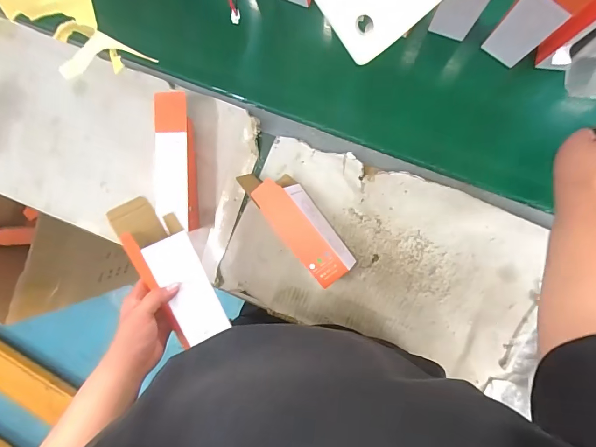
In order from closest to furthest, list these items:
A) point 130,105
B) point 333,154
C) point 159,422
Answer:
point 159,422 → point 333,154 → point 130,105

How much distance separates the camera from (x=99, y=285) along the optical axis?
1.18 m

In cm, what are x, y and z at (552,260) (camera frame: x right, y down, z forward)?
(30.4, 4.4, 43.9)

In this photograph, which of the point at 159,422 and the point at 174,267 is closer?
the point at 159,422

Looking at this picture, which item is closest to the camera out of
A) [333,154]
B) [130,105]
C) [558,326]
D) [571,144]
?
[558,326]

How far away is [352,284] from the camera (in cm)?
65.2

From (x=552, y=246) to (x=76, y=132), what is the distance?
81.6cm

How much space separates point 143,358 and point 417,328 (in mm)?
437

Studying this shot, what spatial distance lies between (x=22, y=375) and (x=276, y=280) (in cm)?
147.7

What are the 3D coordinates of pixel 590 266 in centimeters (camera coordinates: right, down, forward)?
(32.2, 4.7, 40.4)

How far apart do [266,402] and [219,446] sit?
4.8 cm

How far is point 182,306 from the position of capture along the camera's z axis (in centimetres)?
50.5

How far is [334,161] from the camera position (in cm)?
63.5

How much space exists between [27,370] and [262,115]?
159.2 centimetres

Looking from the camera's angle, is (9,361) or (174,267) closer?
(174,267)

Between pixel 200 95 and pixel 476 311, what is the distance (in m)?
0.60

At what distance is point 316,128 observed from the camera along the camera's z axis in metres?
0.65

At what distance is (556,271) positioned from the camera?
16.88 inches

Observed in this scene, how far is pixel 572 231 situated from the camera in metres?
0.44

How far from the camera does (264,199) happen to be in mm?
605

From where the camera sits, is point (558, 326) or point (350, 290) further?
point (350, 290)

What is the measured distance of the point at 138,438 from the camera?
0.26 meters

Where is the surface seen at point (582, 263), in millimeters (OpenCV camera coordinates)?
(318, 45, 411)
